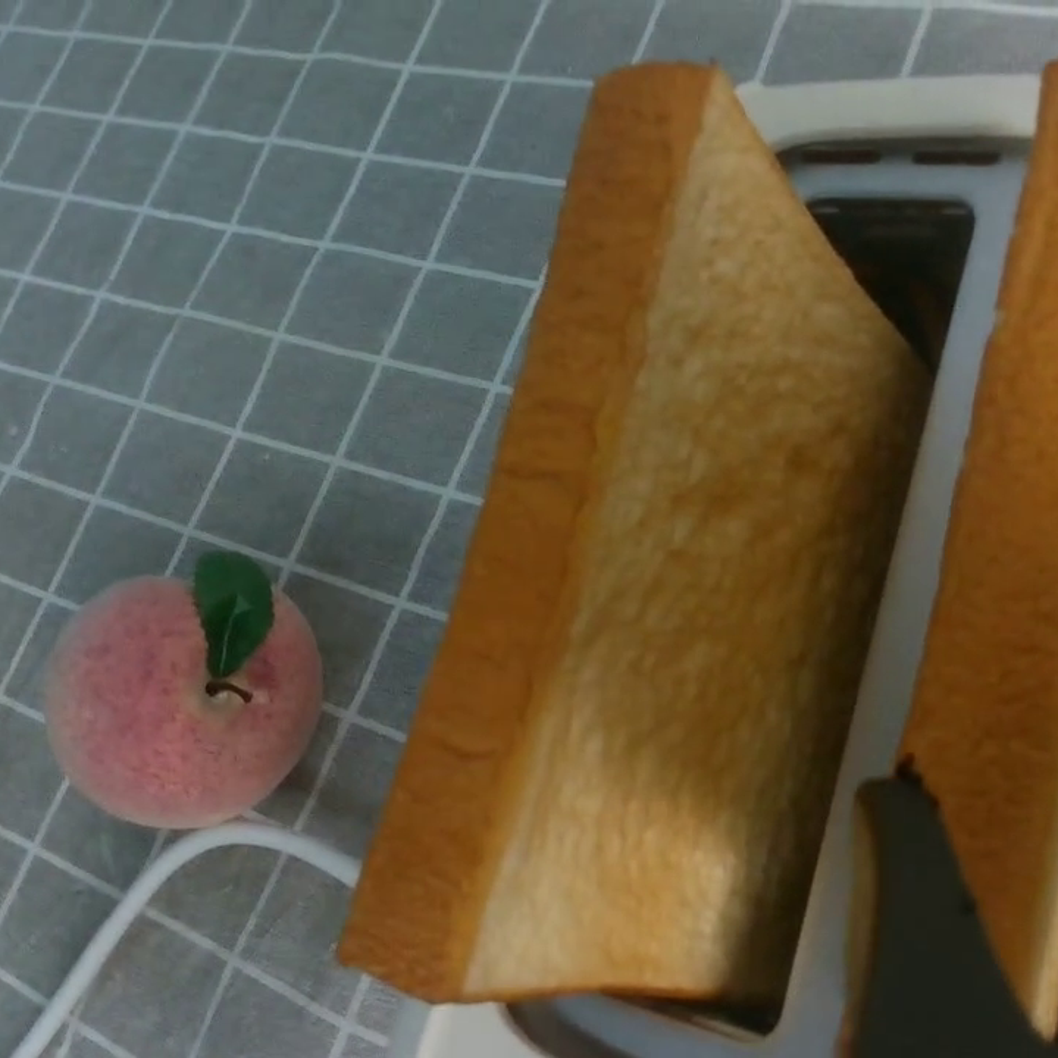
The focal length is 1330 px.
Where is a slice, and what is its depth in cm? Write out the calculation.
Position in the image: (592, 854)
Endpoints: (553, 992), (792, 189)
Apparent size = sqrt((792 - 553)^2 + (992 - 189)^2) = 838 px
Actual size ≈ 8.9 cm
Distance = focal length * actual size / apparent size = 1330 * 8.9 / 838 = 14.1 cm
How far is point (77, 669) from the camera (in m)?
0.376
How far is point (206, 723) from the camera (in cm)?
37.4
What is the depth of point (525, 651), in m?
0.123
